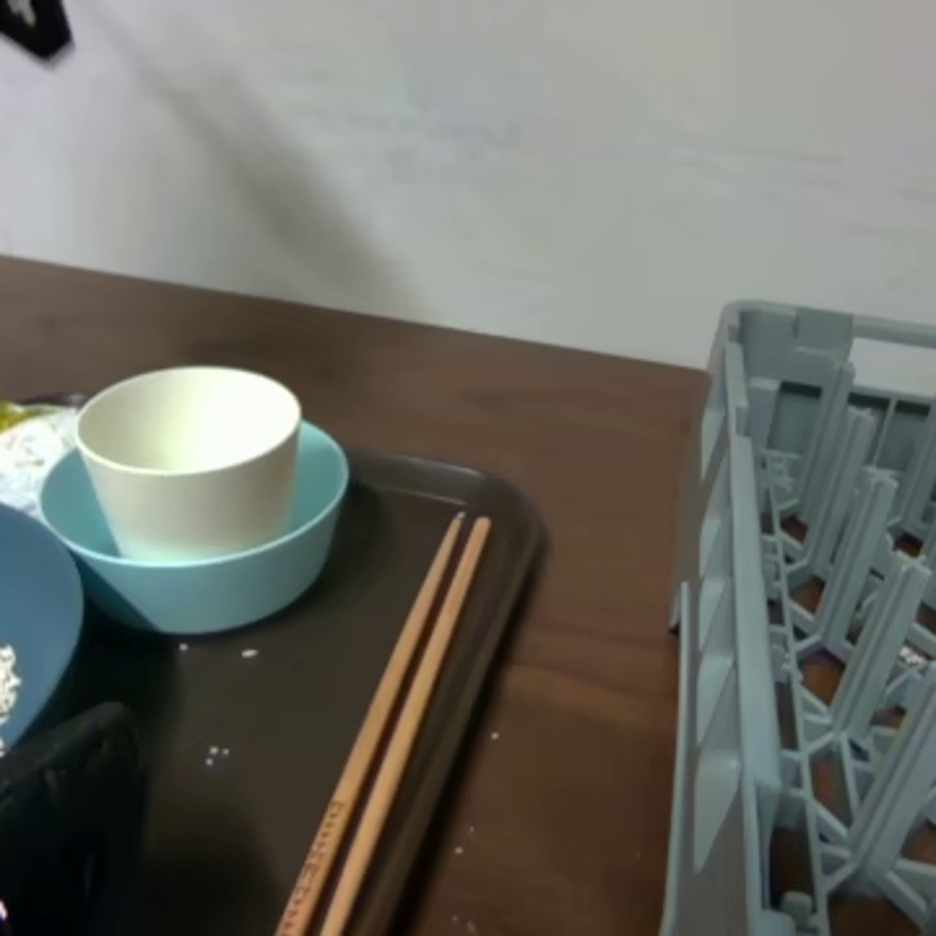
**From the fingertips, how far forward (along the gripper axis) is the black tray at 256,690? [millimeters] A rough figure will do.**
175 mm

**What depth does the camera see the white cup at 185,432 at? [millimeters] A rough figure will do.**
329 mm

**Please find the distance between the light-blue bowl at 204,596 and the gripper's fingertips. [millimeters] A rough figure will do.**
243 mm

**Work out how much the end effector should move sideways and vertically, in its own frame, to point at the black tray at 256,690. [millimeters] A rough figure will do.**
left 108 mm; down 134 mm

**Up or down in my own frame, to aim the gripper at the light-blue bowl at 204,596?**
down

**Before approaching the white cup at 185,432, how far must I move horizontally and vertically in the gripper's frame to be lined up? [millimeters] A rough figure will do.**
left 142 mm; down 54 mm

